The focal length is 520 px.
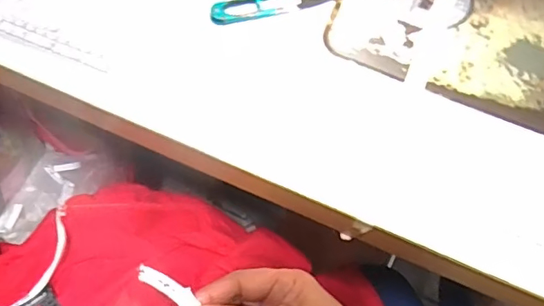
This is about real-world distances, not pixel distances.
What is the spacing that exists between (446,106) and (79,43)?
0.932 ft

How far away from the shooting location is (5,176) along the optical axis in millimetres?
696

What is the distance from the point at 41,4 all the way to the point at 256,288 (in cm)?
28.9

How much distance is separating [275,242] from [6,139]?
0.433 metres

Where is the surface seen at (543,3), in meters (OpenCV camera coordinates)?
(0.215, -0.118, 0.443)

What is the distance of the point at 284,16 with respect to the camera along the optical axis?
0.423 meters

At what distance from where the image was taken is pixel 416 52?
0.416 m

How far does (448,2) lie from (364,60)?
9.0cm

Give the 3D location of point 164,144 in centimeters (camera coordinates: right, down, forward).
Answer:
(-8.3, -0.6, 39.4)

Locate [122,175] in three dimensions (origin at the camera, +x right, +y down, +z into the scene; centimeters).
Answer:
(-20.8, 3.1, 69.6)

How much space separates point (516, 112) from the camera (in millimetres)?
400

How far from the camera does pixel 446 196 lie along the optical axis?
0.393 m

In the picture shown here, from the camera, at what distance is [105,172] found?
0.701 meters

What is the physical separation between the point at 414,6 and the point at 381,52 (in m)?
0.054

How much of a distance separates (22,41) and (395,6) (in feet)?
0.971

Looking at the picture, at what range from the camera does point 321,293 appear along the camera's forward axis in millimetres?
304

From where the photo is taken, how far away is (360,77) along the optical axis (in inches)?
16.15
